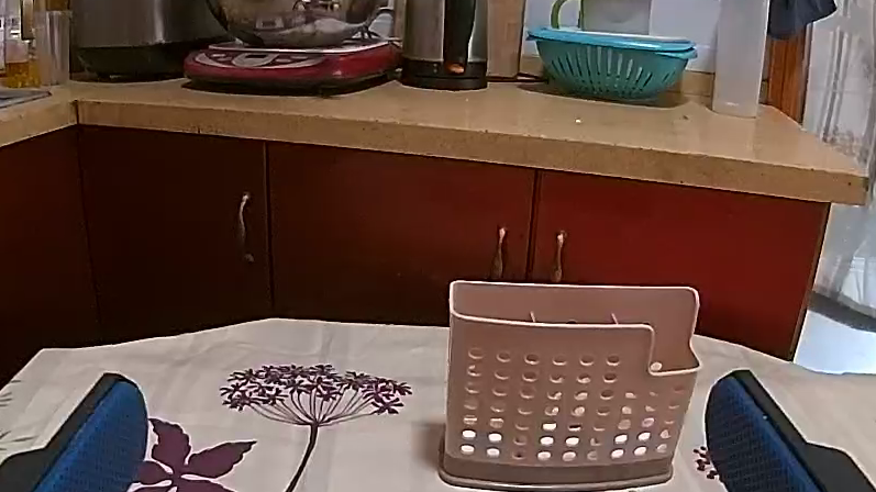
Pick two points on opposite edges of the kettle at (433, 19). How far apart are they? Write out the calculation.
Actual size ≈ 13.9 cm
Edges: (403, 18), (487, 21)
Size in pixels = sqrt((487 - 403)^2 + (21 - 18)^2) = 84 px
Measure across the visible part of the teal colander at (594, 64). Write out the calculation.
Actual size ≈ 23.4 cm
Edges: (541, 59), (682, 73)
Size in pixels = sqrt((682 - 541)^2 + (73 - 59)^2) = 142 px
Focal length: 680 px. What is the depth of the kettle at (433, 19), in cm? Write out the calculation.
Distance = focal length * actual size / size in pixels = 680 * 13.9 / 84 = 112.5 cm
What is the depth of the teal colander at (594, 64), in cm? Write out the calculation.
Distance = focal length * actual size / size in pixels = 680 * 23.4 / 142 = 112.1 cm
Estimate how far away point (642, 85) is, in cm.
104.3
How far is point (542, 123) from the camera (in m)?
0.853
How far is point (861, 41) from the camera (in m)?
1.299
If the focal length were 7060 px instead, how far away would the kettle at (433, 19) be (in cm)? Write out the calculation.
Distance = focal length * actual size / size in pixels = 7060 * 13.9 / 84 = 1168.3 cm
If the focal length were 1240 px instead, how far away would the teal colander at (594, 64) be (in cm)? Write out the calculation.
Distance = focal length * actual size / size in pixels = 1240 * 23.4 / 142 = 204.3 cm
